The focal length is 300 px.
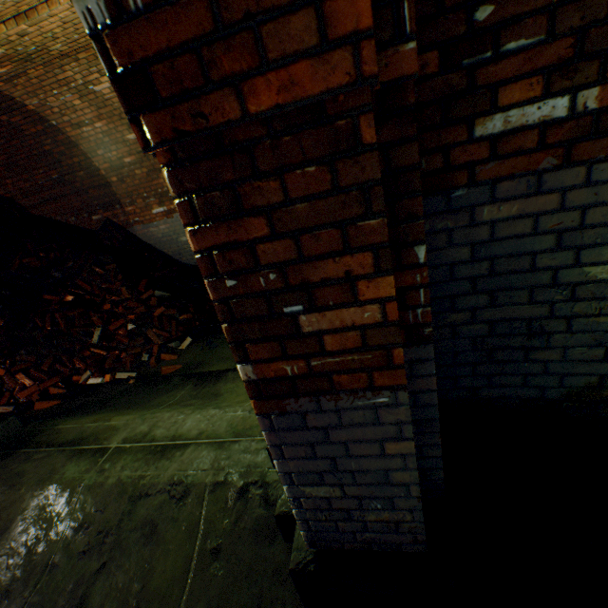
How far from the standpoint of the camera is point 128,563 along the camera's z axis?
2227mm

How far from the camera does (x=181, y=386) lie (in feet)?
14.5

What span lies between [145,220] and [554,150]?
25.0ft

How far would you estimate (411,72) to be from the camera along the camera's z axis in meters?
0.97

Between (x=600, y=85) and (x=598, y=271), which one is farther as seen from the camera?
(x=598, y=271)

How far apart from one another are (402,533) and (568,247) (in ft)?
5.32

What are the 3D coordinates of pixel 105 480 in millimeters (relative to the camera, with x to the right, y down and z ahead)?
(-1751, 1558, 2688)

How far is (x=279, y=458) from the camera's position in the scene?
1.45m

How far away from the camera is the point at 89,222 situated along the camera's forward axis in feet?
24.0

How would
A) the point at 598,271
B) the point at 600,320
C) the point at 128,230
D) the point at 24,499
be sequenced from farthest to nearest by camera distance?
the point at 128,230 > the point at 24,499 > the point at 600,320 > the point at 598,271

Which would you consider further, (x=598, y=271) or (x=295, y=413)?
(x=598, y=271)

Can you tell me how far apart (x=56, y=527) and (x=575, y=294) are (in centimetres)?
407

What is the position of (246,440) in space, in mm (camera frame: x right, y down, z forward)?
(-516, 1224, 2730)

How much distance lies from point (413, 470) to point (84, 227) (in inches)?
346

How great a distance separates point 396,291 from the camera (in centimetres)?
131

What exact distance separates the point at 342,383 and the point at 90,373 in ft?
19.6

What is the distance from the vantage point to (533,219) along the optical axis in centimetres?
141

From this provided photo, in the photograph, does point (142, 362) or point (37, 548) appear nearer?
point (37, 548)

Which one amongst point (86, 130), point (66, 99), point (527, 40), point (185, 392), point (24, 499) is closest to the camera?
point (527, 40)

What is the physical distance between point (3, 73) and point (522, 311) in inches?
271

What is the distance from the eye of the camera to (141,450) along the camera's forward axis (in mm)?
2920

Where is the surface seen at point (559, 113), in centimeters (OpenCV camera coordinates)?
(102, -76, 121)

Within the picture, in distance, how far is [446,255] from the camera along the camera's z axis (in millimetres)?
1573
